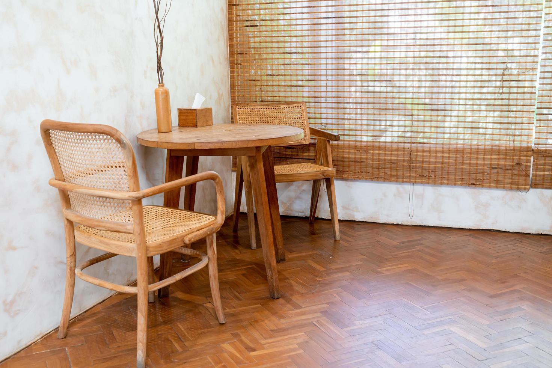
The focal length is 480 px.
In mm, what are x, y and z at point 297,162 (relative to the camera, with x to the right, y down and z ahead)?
(174, -177, 3904)

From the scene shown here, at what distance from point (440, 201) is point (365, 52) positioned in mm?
1257

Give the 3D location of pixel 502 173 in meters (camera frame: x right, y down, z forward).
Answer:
(1.63, -0.07, 3.49)

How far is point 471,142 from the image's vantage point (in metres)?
3.54

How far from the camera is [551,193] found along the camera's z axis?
342 cm

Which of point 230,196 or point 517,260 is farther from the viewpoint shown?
point 230,196

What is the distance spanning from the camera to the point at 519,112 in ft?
11.2

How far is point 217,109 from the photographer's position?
12.3 feet

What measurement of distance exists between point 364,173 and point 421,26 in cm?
114

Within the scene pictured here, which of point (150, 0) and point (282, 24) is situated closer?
point (150, 0)

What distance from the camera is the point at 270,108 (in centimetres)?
346

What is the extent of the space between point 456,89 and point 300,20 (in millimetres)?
1273

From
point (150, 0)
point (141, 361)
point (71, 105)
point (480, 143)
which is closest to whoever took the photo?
point (141, 361)

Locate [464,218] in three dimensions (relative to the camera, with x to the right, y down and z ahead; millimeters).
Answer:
(1418, 261, 3639)

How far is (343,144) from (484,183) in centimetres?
108

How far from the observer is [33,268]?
83.3 inches

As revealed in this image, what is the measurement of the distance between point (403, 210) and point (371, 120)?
2.43 feet

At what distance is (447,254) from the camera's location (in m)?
3.15

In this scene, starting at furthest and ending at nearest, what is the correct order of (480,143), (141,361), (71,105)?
(480,143) > (71,105) > (141,361)

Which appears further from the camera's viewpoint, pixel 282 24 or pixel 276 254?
pixel 282 24

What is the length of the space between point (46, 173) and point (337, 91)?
89.6 inches

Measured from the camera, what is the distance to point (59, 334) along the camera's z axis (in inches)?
85.1

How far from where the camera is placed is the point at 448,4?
11.1 feet
